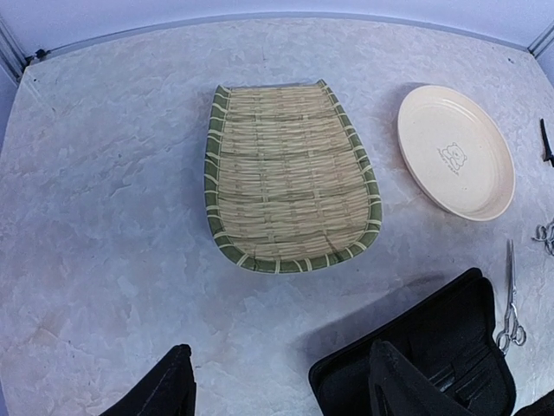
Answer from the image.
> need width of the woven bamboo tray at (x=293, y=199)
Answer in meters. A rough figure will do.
0.17 meters
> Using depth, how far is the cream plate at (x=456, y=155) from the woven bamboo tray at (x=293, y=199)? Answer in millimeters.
241 millimeters
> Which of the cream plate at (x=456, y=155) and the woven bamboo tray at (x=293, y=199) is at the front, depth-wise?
the woven bamboo tray
